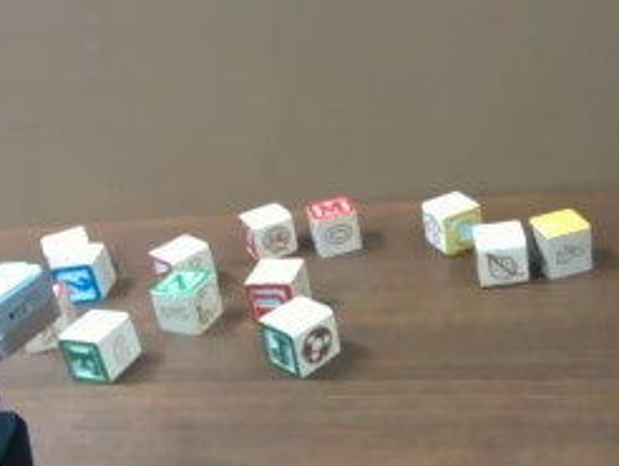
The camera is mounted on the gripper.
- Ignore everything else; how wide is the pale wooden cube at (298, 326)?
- Roughly 1.8 inches.
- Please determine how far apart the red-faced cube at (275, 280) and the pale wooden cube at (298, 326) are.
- Roughly 2.2 inches.
